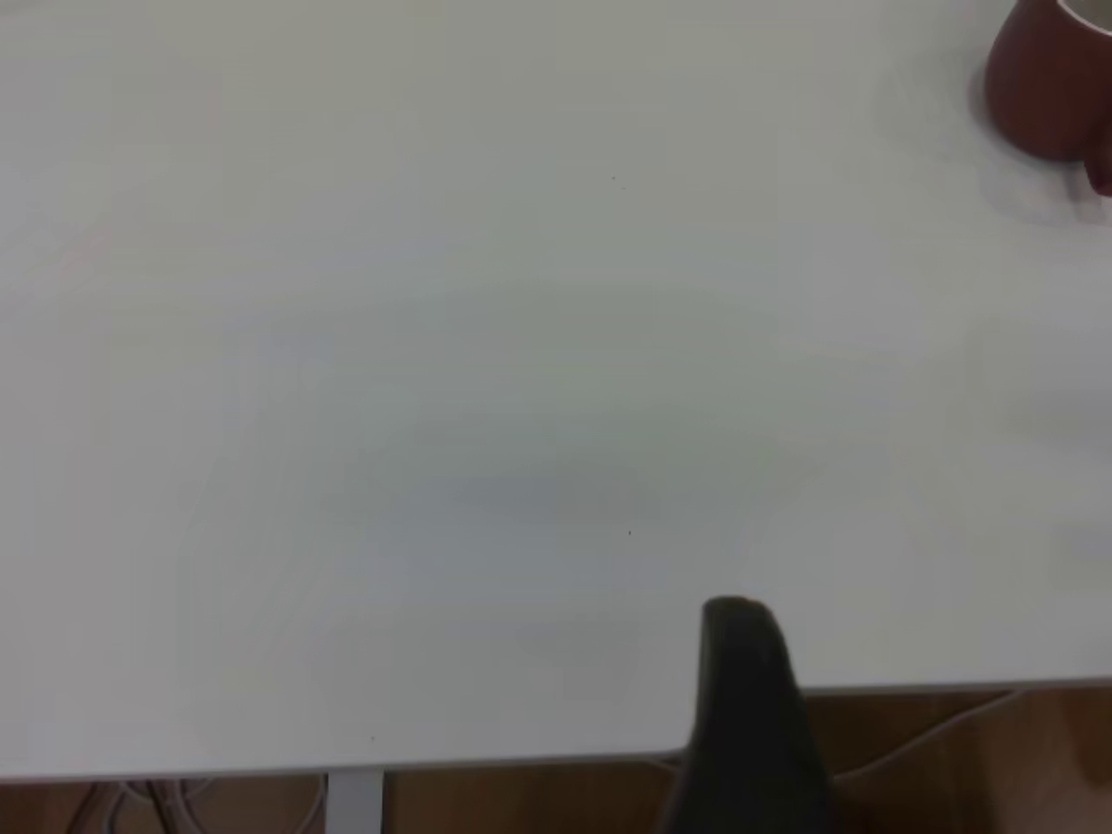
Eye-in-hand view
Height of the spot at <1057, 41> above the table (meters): 0.067
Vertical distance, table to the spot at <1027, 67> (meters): 0.043
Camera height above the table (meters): 0.460
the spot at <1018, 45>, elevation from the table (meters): 0.046
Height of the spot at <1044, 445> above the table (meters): 0.000
